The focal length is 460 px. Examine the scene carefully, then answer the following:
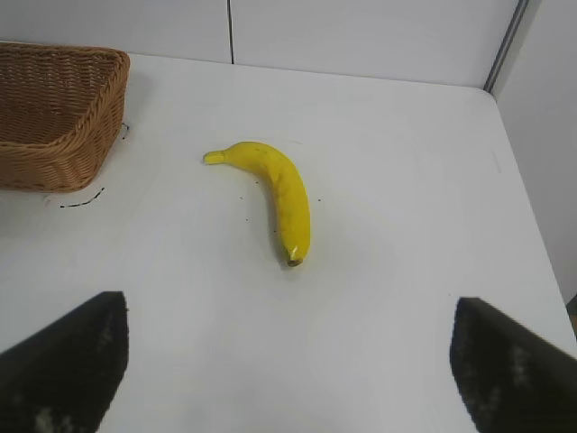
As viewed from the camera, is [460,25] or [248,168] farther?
[460,25]

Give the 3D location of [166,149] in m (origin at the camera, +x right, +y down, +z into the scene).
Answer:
(-0.155, -0.071, 0.576)

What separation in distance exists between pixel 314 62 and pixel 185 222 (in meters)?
0.362

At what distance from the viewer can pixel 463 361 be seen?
0.378ft

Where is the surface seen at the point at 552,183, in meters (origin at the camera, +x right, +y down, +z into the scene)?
(0.416, -0.036, 0.744)

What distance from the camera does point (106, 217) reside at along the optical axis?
1.605ft

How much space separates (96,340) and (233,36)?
0.666m

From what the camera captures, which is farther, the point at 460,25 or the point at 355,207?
the point at 460,25

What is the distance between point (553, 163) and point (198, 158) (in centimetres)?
53.7

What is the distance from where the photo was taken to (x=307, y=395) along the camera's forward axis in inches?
14.28

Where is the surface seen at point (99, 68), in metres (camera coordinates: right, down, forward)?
(-0.232, -0.168, 0.565)

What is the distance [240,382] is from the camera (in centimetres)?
36.8

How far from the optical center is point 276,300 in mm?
424

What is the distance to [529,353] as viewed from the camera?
0.297 ft

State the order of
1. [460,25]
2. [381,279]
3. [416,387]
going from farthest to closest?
[460,25], [381,279], [416,387]

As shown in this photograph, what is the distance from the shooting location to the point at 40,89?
589 mm

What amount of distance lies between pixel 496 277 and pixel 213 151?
34.4 cm

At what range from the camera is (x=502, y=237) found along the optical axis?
49.3 centimetres

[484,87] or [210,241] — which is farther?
[484,87]

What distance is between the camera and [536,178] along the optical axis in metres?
0.741

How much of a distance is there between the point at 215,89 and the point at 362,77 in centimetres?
23.1

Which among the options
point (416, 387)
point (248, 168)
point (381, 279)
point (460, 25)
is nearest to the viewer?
point (416, 387)

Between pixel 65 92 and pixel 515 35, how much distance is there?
0.597m
